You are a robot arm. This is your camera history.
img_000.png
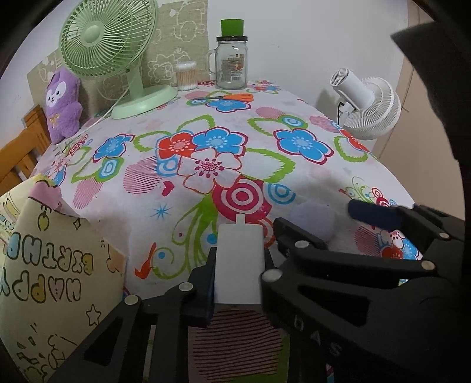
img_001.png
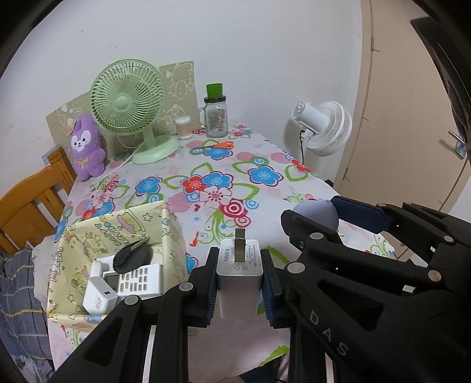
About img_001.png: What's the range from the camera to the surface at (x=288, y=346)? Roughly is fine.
7 inches from the camera.

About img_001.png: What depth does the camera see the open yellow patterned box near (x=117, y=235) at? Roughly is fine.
Roughly 9 inches.

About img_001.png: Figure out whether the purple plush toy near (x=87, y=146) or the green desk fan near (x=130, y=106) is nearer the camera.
The closer one is the green desk fan.

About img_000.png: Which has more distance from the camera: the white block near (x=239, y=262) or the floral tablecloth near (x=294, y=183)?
Probably the floral tablecloth.

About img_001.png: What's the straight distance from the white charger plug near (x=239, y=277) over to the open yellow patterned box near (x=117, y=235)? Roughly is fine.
About 9 inches, straight-line.

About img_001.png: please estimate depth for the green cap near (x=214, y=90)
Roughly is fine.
Roughly 19 inches.

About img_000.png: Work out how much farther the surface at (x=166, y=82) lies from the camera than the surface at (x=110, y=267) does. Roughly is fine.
About 12 inches further away.

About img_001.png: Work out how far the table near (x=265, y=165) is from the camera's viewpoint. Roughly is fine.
Roughly 18 inches.

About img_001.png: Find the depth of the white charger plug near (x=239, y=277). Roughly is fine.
It's 3 inches away.

